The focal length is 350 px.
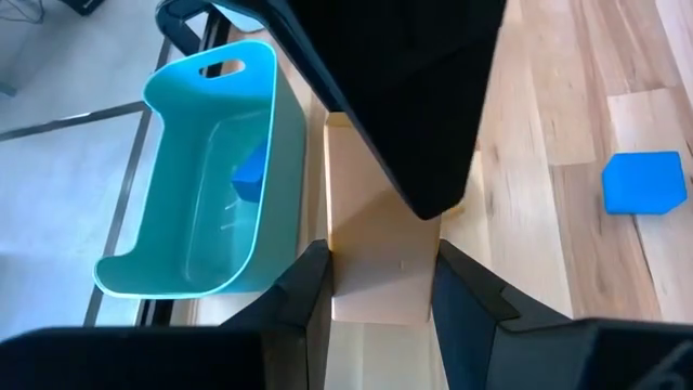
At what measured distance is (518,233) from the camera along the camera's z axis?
0.238 meters

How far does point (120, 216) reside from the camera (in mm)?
1666

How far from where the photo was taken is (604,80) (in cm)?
25.2

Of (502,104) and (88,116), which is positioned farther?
(88,116)

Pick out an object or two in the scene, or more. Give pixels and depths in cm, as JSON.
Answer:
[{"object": "teal bin", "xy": [173, 270], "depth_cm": 31.6}]

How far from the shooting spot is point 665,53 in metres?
0.244

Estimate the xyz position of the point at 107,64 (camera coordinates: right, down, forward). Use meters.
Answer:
(-1.553, -0.861, 2.234)

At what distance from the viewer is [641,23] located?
0.257m

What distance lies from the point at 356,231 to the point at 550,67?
0.855ft

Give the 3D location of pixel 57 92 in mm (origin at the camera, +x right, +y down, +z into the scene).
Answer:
(-1966, -713, 2343)

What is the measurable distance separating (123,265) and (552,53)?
380mm

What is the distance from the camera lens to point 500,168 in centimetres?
25.7

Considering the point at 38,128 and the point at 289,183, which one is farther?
the point at 38,128

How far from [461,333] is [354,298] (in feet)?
0.106

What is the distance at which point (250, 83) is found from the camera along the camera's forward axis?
1.071ft

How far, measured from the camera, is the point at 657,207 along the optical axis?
0.203 metres

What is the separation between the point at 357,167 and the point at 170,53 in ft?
7.721

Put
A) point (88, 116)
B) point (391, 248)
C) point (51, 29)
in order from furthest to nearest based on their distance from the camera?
1. point (51, 29)
2. point (88, 116)
3. point (391, 248)
